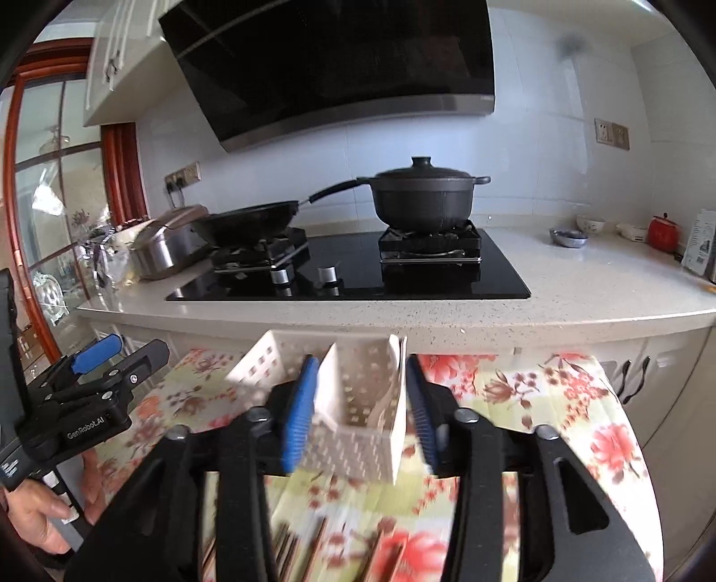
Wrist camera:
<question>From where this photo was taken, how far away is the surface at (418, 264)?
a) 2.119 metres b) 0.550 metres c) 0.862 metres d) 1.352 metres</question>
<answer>b)</answer>
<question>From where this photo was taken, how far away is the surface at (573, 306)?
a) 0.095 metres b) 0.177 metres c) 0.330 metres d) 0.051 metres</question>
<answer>c)</answer>
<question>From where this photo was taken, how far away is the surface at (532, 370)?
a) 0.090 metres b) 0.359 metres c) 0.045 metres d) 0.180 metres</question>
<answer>b)</answer>
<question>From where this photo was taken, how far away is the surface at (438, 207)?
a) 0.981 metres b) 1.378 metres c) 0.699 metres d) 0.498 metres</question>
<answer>d)</answer>
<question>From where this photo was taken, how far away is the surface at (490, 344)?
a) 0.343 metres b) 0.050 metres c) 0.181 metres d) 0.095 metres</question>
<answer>a)</answer>
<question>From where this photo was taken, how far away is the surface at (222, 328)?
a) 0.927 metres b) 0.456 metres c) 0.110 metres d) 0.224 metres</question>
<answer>b)</answer>
